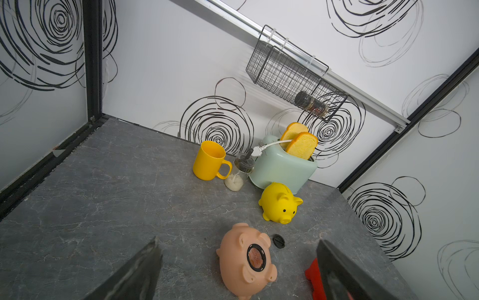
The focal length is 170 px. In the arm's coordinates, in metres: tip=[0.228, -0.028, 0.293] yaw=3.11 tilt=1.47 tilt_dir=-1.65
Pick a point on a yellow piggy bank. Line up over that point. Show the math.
Yellow piggy bank: pixel (278, 202)
Where the gripper would land: below the image
Gap right in the image ≈ 0.228 m
Gap up in the image ≈ 0.279 m
Image right, in the arm's axes = (cos(yaw), sin(yaw)) = (cos(3.11), sin(3.11)) = (-1.000, 0.032)
Image up, in the arm's axes = (-sin(yaw), cos(yaw)) = (-0.032, -1.000)
Move = gap right * image right + gap up * image up = 0.228 * (-1.000, 0.032) + 0.279 * (-0.032, -1.000) = (-0.237, -0.272) m
Target = tip + move = (0.228, -0.028) + (-0.237, -0.272) = (-0.009, -0.300) m
Length of the move = sqrt((-0.237)^2 + (-0.272)^2) = 0.361 m
Lined up to begin with (within 0.02 m)? 0.361 >= 0.02, so no
